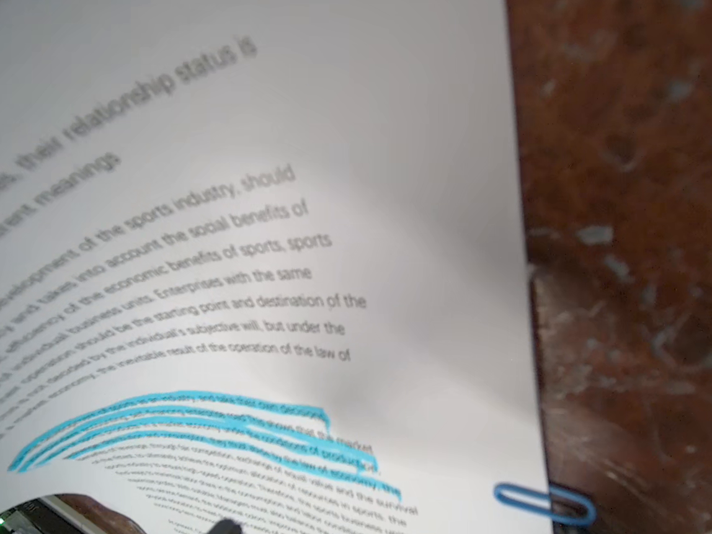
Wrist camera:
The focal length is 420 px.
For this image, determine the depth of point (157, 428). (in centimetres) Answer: Roughly 15.3 centimetres.
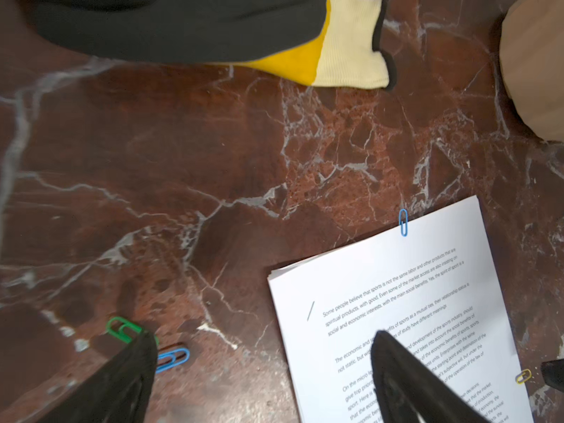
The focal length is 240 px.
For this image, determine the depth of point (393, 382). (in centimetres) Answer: Roughly 8.3 centimetres.
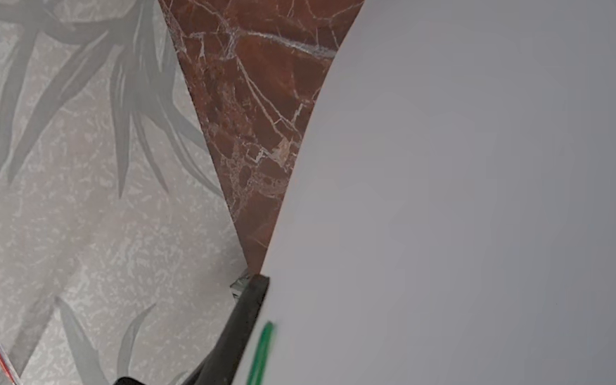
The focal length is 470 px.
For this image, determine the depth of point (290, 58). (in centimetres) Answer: Roughly 44.4 centimetres.
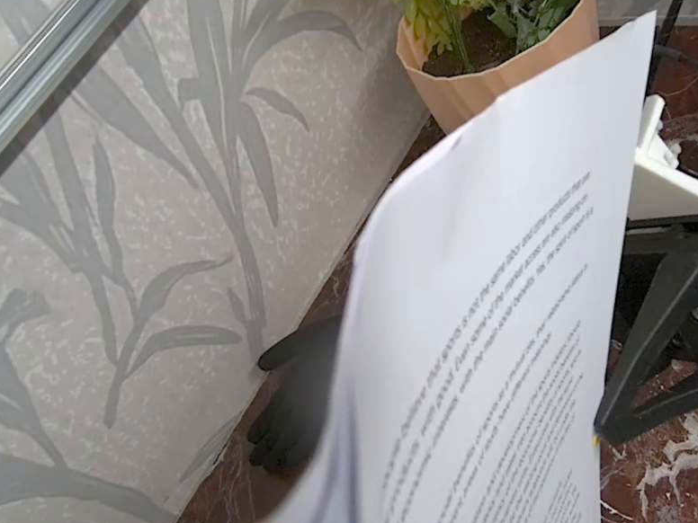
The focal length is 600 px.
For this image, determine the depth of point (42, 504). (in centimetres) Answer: Roughly 60.0 centimetres.
